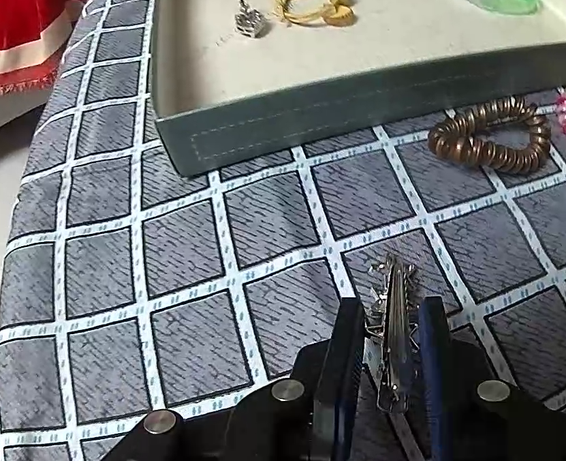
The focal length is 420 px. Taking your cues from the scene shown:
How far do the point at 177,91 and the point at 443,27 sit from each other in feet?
0.541

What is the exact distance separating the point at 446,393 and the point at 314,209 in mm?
107

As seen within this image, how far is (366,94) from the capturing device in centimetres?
16.9

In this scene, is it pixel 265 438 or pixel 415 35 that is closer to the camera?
pixel 265 438

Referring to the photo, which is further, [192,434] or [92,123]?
[92,123]

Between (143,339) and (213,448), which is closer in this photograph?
(213,448)

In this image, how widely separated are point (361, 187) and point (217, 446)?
12.4 centimetres

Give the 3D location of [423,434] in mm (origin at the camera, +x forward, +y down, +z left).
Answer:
(118, 66, -41)

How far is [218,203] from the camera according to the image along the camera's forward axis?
0.178 meters

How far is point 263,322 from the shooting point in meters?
0.148

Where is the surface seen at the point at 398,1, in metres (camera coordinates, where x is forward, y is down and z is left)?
(0.247, -0.155, -0.071)

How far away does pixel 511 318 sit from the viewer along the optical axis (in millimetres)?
132

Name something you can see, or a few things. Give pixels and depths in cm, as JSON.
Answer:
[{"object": "silver hair clip", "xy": [395, 336], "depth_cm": 12.3}]

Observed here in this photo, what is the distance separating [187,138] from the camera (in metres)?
0.166

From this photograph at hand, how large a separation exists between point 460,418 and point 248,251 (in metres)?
0.110

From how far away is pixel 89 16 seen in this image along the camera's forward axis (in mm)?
286

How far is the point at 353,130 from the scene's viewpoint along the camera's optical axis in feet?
0.617

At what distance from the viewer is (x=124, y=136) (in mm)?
208
